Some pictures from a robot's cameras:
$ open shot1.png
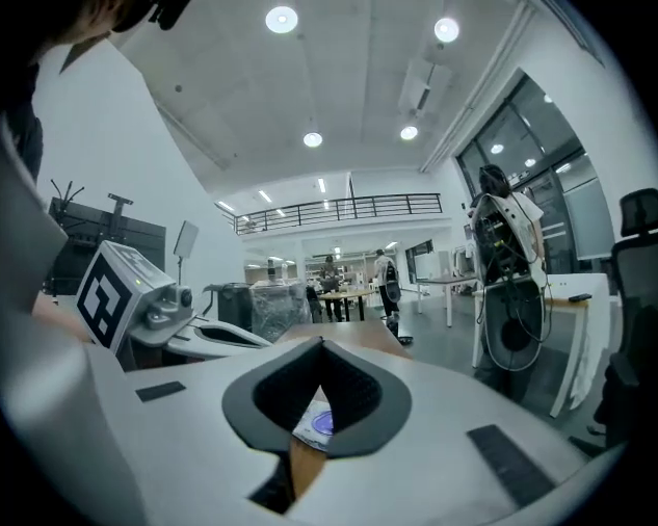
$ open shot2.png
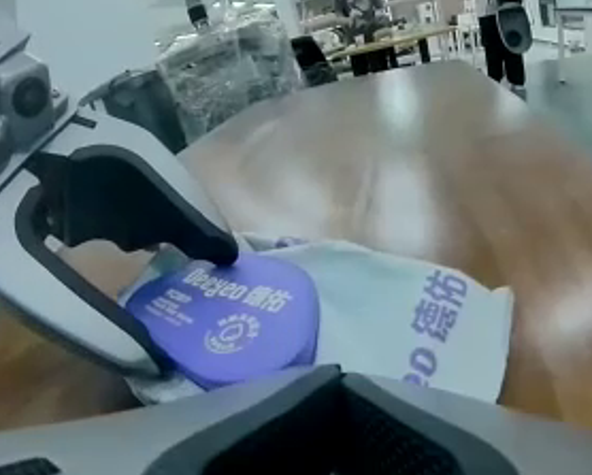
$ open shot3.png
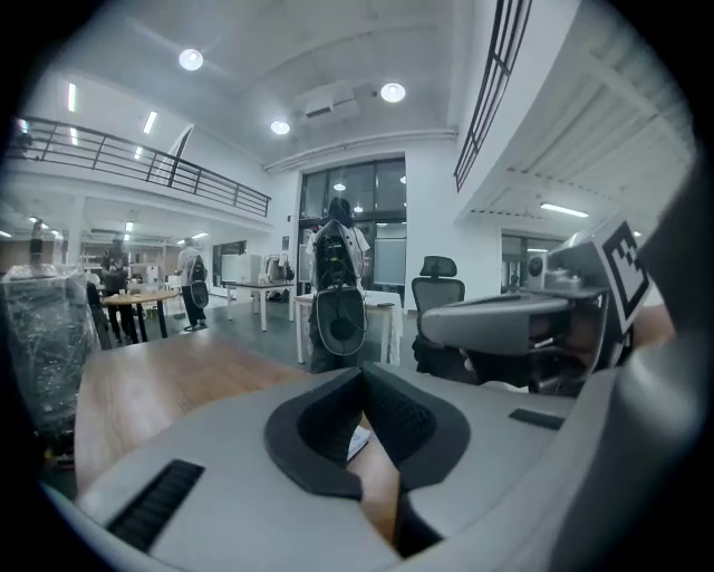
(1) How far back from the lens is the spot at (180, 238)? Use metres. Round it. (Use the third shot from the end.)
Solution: ~1.3m.
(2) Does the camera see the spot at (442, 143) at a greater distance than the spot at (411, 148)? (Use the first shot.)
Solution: No.
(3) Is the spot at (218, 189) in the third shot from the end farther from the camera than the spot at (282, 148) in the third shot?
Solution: Yes.
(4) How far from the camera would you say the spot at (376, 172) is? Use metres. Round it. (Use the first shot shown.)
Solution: ~5.2m.
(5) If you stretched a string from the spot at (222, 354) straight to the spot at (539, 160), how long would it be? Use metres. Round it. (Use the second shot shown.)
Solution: ~0.3m.
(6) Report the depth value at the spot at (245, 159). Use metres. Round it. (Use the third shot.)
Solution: ~4.0m.
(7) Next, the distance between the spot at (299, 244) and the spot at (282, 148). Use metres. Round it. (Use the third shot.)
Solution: ~3.2m.
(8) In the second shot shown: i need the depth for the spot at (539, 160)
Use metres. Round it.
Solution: ~0.2m.
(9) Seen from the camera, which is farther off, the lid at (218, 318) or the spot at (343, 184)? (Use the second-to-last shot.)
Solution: The spot at (343, 184).
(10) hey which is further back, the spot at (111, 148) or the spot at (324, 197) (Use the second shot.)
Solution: The spot at (324, 197).
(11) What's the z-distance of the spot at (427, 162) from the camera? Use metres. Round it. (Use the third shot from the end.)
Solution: ~4.3m.
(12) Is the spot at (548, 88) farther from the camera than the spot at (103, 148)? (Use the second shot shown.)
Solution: Yes.
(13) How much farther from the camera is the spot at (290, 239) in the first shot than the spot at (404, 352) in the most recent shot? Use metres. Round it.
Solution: 2.7m.
